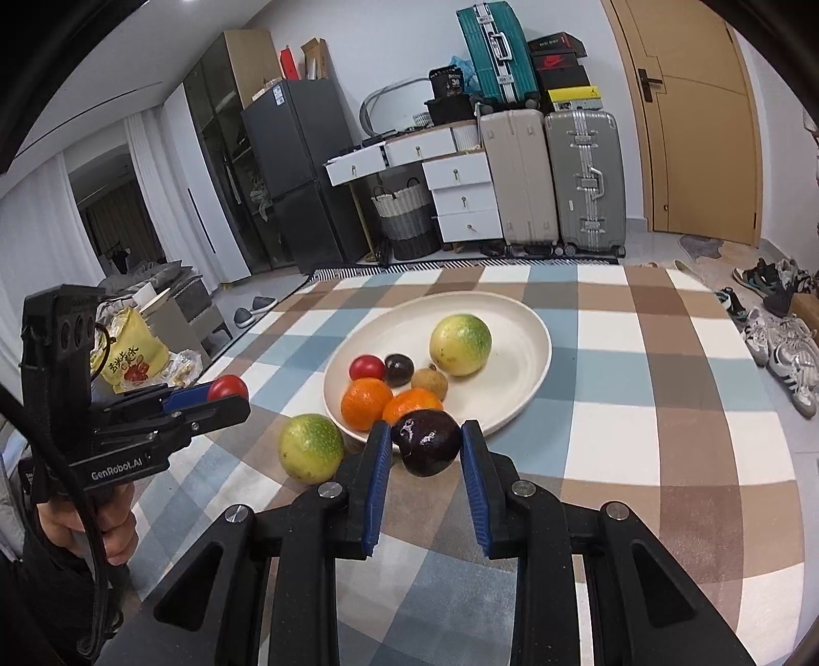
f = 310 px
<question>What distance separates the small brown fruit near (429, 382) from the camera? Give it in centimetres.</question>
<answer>25.1 centimetres.</answer>
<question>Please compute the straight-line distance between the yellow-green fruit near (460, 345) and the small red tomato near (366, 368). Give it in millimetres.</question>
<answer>93 millimetres.</answer>
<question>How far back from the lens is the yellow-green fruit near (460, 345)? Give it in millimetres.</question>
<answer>259 millimetres.</answer>
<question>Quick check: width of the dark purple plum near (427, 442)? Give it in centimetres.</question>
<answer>2.6 centimetres.</answer>
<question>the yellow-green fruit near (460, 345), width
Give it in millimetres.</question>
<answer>54 millimetres.</answer>
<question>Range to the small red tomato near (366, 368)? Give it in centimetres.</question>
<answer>29.2 centimetres.</answer>
